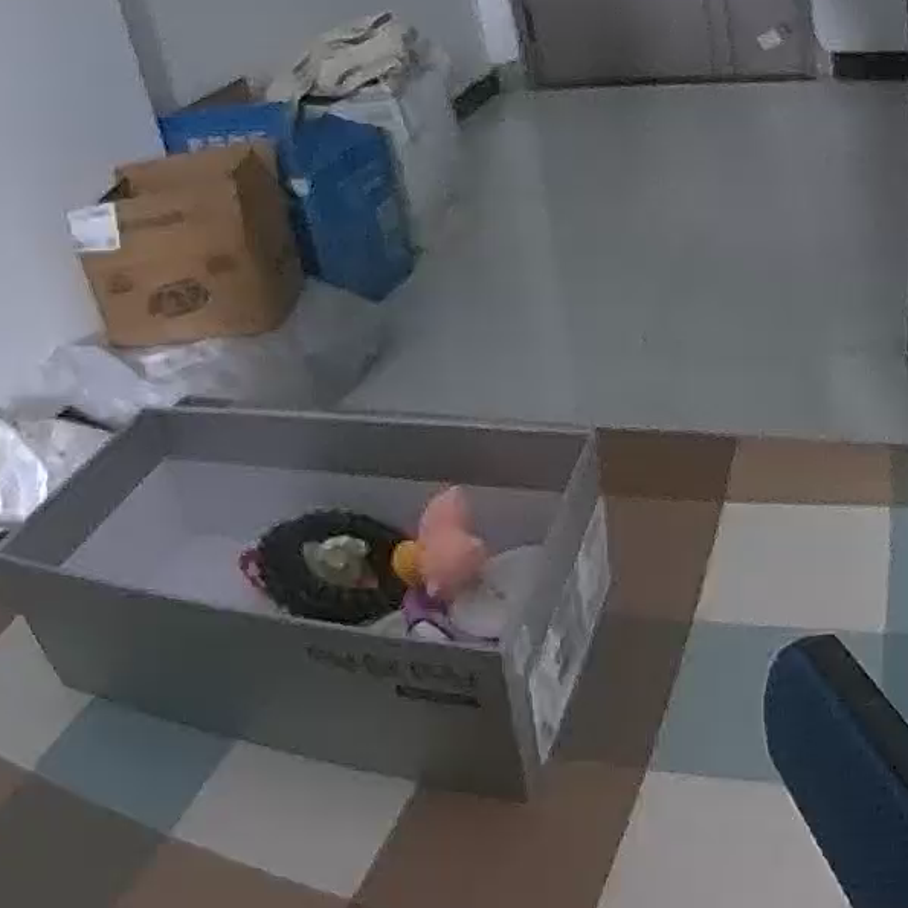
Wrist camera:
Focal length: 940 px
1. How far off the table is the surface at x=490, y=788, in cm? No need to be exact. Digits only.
0
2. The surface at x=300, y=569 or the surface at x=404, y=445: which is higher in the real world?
surface at x=404, y=445
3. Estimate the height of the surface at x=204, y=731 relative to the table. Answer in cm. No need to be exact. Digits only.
0
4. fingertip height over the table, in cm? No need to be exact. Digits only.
13
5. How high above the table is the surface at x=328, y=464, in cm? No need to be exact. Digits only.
4
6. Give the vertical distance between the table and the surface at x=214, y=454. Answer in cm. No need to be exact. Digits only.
4
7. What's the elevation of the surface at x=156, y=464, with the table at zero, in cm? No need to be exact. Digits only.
4
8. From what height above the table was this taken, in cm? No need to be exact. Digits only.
22
